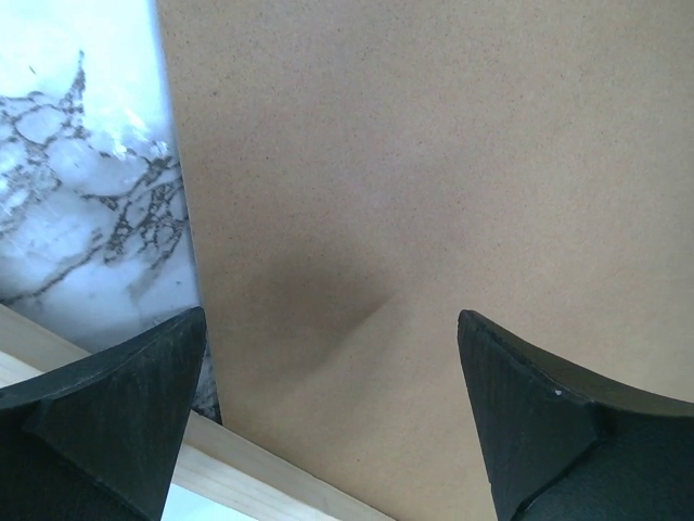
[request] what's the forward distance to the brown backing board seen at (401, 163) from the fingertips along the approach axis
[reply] 53 mm.
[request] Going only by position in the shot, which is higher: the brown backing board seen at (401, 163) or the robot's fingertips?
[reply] The brown backing board seen at (401, 163).
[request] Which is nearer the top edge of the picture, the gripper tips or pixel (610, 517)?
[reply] The gripper tips.
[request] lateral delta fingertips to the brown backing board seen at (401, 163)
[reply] Right: 26 mm.
